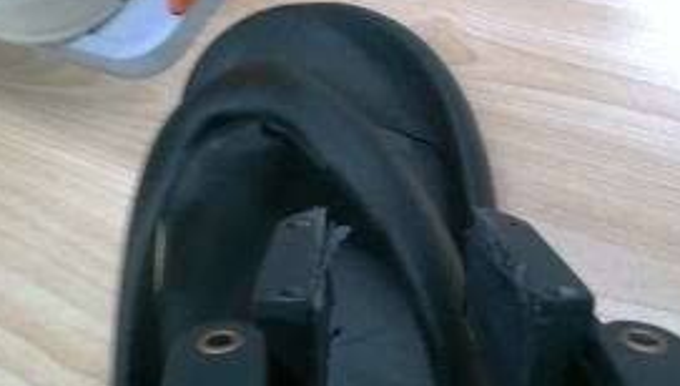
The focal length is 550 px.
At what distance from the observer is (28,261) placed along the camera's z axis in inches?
8.70

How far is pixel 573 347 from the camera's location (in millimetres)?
74

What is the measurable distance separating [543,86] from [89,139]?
194 millimetres

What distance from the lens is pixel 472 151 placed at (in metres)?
0.189

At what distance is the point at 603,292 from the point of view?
16.5 centimetres

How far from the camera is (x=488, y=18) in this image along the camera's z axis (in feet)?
0.755

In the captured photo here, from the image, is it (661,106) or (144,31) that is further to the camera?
(144,31)

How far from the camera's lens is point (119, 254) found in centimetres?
21.3

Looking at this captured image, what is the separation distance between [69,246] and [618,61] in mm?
226

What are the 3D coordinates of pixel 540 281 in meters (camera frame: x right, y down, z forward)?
(0.029, 0.013, 0.077)

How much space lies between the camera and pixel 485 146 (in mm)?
196

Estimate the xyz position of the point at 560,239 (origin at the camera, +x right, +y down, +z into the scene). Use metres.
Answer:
(0.073, 0.015, 0.177)

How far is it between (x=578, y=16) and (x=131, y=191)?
7.67 inches

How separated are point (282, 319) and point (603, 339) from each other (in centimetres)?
4.3

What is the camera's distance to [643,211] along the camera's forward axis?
17.5 centimetres

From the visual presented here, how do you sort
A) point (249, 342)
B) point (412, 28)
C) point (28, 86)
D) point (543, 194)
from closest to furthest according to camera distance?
point (249, 342)
point (543, 194)
point (412, 28)
point (28, 86)

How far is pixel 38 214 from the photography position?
9.13 inches

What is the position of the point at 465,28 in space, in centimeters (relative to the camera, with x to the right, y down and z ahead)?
(5.2, -6.8, 23.0)

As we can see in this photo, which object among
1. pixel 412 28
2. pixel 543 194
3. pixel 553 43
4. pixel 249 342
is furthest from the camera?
pixel 412 28

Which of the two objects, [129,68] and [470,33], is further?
[129,68]

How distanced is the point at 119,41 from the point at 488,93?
168 millimetres

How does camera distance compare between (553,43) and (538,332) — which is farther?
(553,43)

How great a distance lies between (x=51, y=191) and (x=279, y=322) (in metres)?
0.199
